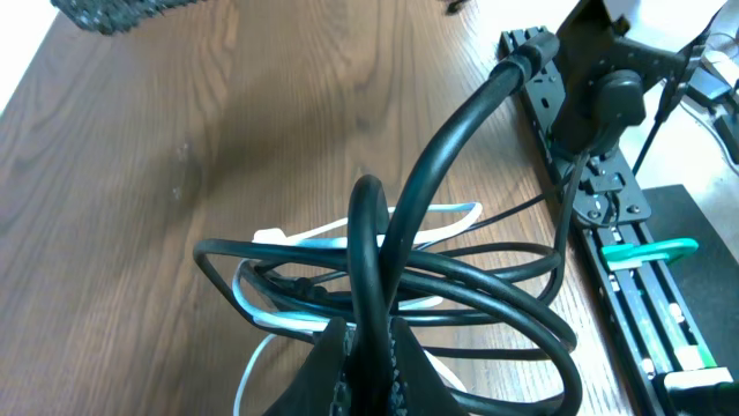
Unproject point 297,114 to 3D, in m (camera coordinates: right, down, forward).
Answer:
(-0.099, -0.123, 0.494)

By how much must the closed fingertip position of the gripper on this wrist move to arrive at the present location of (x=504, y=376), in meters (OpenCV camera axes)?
(0.113, 0.109, 0.222)

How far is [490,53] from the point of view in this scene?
51.9cm

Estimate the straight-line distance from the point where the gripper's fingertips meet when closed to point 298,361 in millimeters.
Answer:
274

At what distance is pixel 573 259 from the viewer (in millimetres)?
362

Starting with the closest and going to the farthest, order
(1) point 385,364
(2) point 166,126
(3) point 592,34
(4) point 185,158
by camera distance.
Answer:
(1) point 385,364 < (3) point 592,34 < (4) point 185,158 < (2) point 166,126

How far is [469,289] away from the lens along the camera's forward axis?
0.10 meters

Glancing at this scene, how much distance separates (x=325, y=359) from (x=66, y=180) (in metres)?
0.56

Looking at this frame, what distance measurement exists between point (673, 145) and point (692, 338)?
4.480ft

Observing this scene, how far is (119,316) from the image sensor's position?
1.238 feet

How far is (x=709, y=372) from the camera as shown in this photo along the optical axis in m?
0.28

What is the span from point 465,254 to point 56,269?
447 mm

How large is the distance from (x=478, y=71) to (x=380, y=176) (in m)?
0.21

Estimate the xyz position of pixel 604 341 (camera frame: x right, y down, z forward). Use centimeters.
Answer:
(20.2, 11.5, 32.3)

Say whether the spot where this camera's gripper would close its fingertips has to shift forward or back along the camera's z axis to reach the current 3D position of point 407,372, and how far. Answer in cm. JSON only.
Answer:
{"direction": "back", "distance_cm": 2.8}

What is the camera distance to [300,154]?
46.0 cm

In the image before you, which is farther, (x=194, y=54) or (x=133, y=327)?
(x=194, y=54)

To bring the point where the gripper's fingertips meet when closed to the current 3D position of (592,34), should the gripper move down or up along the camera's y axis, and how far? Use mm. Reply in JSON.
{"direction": "up", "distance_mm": 168}

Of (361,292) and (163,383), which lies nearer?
(361,292)

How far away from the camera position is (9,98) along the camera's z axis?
57.3 cm

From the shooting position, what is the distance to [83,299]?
0.39 meters

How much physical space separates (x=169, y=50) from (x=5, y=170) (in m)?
0.28

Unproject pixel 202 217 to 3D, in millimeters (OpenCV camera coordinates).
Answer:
(-194, 11, 428)

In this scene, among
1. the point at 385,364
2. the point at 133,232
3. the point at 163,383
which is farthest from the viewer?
the point at 133,232

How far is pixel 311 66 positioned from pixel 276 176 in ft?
0.63

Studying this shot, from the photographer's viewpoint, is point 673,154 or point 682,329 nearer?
point 682,329

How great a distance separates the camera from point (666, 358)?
29.7 centimetres
